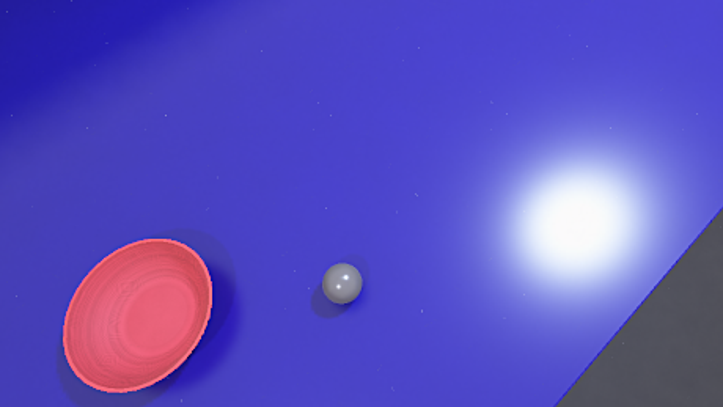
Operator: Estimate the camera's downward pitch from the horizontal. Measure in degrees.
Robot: approximately 65 deg
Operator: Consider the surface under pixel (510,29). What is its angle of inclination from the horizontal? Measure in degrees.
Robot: approximately 0 deg
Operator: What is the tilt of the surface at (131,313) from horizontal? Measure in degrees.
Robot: approximately 2 deg
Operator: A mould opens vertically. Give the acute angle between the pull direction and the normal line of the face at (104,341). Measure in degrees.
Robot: approximately 40 deg
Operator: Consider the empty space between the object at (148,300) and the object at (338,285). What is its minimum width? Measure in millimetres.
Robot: approximately 105mm
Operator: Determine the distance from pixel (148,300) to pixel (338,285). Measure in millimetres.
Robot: approximately 211mm
